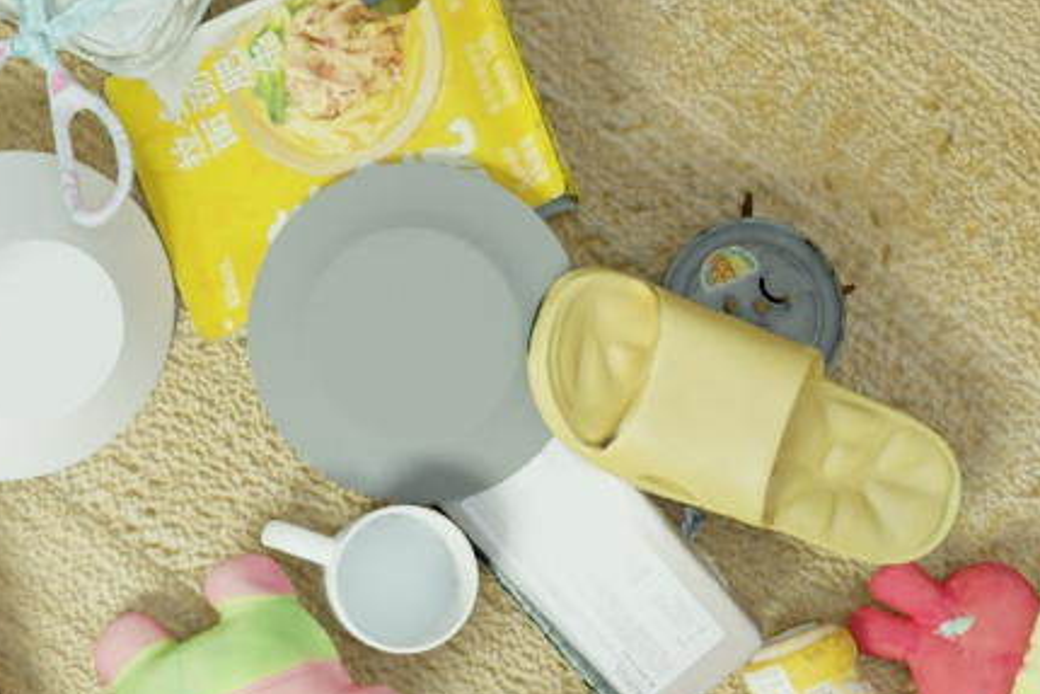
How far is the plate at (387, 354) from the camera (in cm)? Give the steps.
Endpoints: (406, 161), (406, 502)
Actual span ≈ 17.7 cm
Span in the image = 502 − 161 = 341 px
Focal length ≈ 2220 px
Depth = focal length × actual span ÷ span in the image = 2220 × 17.7 ÷ 341 = 115.2 cm
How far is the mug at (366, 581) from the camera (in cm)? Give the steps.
Endpoints: (262, 544), (472, 546)
Actual span ≈ 10.9 cm
Span in the image = √((472 − 262)² + (546 − 544)²) = 210 px
Depth = focal length × actual span ÷ span in the image = 2220 × 10.9 ÷ 210 = 115.2 cm
